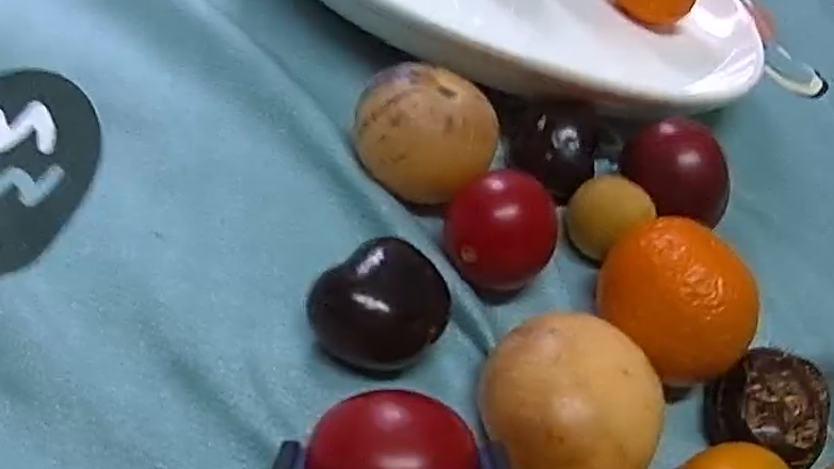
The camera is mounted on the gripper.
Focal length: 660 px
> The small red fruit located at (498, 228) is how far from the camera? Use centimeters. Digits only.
16.4
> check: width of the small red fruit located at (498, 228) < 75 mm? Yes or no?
yes
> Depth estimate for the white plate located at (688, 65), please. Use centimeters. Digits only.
27.6
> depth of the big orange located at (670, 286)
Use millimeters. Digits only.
151
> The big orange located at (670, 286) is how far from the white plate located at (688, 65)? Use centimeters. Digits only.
17.9
